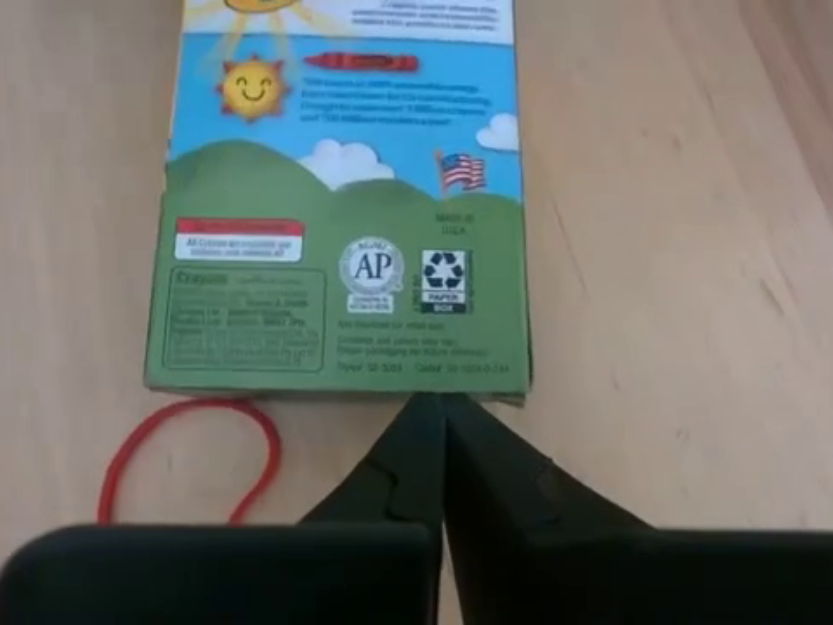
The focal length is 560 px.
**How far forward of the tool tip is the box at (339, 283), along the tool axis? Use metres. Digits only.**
0.007

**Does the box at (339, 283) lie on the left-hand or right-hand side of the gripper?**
left

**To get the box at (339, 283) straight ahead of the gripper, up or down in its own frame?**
up

